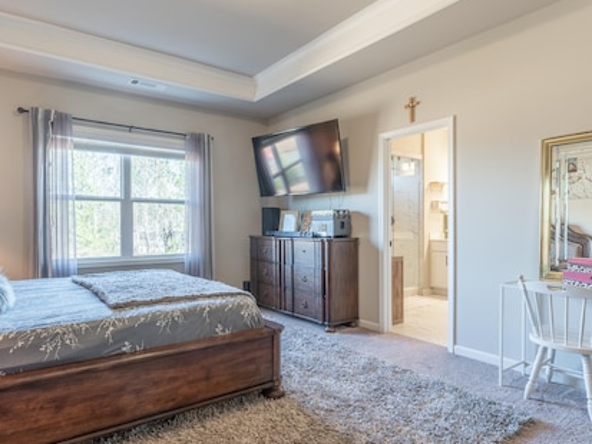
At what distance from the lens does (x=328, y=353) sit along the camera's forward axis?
3.32 m

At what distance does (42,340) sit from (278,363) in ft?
4.30

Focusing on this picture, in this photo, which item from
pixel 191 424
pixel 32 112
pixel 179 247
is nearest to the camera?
pixel 191 424

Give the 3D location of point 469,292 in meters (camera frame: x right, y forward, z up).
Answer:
(1.44, 3.34, -0.60)

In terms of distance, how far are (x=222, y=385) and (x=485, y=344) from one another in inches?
86.1

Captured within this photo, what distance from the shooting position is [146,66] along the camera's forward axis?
4.07m

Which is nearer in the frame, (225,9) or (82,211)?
(225,9)

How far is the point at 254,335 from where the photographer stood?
2345mm

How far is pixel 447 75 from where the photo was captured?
11.6ft

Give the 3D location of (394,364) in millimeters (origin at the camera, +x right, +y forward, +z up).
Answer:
(776, 3090, -1133)

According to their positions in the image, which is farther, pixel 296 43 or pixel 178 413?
pixel 296 43

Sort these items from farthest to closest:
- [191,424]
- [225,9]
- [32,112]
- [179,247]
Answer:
[179,247] > [32,112] > [225,9] > [191,424]

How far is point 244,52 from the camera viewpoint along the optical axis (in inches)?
161

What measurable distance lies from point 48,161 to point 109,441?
3.04 metres

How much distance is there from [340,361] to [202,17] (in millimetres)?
3025

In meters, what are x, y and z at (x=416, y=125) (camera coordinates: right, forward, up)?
(1.10, 3.80, 0.87)

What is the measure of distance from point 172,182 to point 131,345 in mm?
3228

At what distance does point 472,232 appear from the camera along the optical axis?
3.34m

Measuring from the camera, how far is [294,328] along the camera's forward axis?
4.08 meters

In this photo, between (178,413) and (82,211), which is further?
(82,211)

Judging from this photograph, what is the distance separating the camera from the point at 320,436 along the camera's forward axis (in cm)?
195

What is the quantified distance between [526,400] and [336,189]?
8.40 ft

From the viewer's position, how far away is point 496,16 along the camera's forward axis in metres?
3.05
